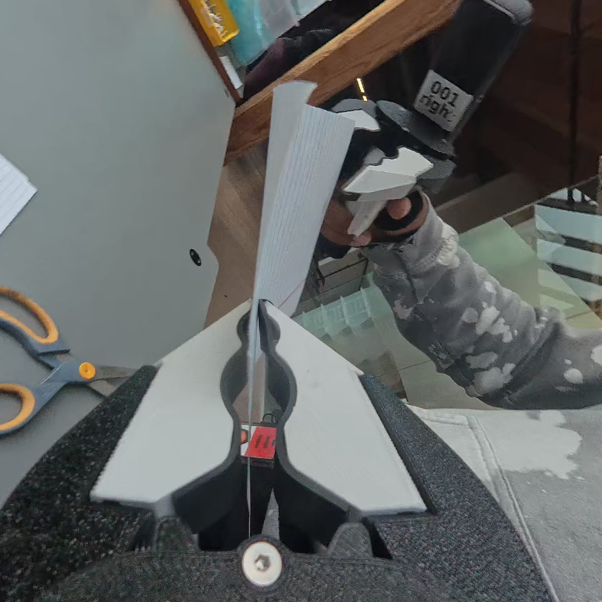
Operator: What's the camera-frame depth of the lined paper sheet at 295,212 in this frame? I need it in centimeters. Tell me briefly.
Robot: Roughly 14.1 cm from the viewpoint.
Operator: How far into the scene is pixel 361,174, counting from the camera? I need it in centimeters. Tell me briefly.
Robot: Maybe 23.0 cm.
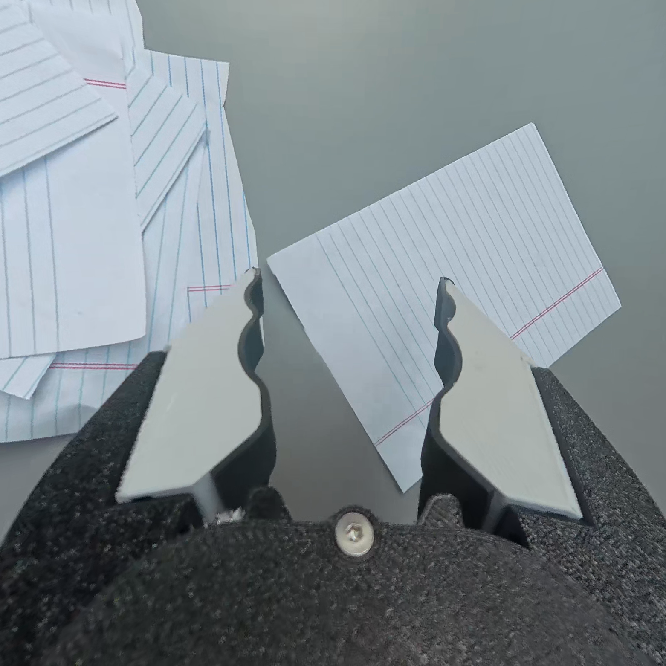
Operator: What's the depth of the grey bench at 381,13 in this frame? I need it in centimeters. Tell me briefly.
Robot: Roughly 16.7 cm from the viewpoint.
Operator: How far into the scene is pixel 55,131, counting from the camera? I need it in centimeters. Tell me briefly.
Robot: Maybe 12.8 cm.
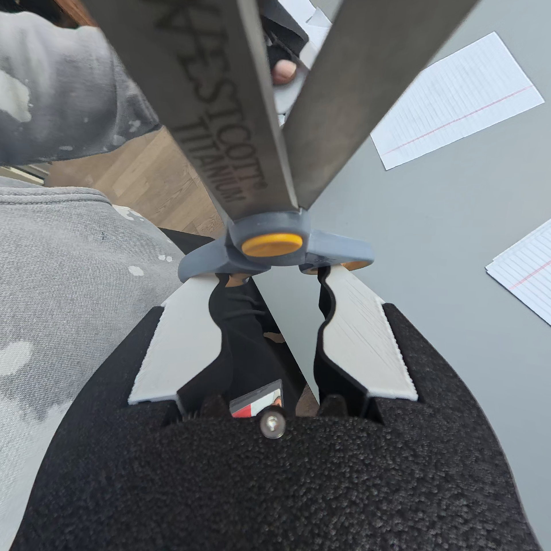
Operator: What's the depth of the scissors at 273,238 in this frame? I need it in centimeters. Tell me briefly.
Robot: Roughly 7.3 cm from the viewpoint.
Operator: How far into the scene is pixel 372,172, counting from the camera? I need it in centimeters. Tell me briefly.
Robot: Maybe 34.3 cm.
